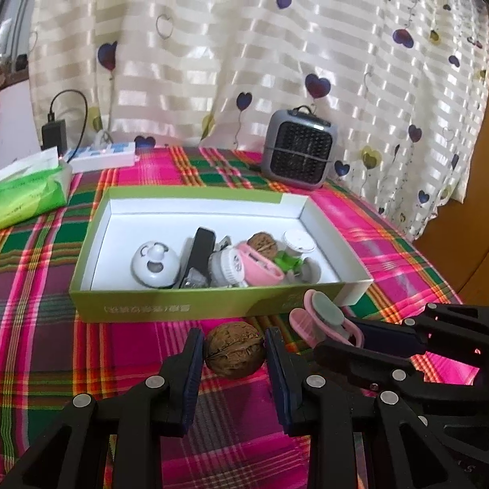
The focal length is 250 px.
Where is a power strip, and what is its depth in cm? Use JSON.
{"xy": [102, 154], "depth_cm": 33.3}
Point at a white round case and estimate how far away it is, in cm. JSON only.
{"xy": [155, 265], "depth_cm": 18.1}
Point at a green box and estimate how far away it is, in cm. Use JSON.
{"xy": [170, 308], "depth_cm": 15.9}
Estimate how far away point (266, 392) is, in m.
0.146
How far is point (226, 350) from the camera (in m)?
0.106
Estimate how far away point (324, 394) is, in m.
0.069
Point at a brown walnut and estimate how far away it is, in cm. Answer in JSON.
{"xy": [234, 354], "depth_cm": 10.5}
